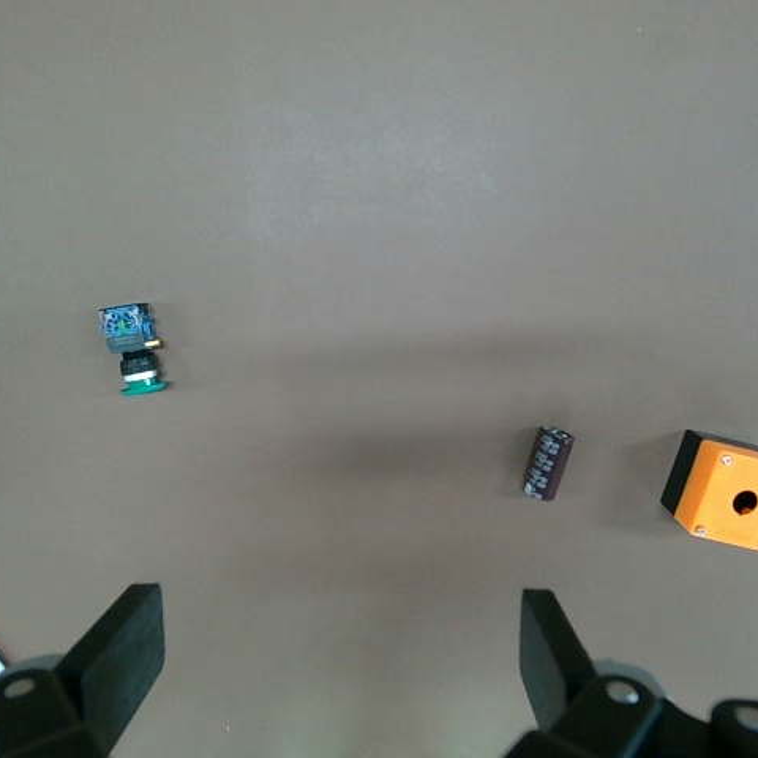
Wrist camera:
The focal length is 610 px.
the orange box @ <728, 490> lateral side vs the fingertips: Right.
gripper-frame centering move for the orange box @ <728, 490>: 29.6 cm right, 6.9 cm down.
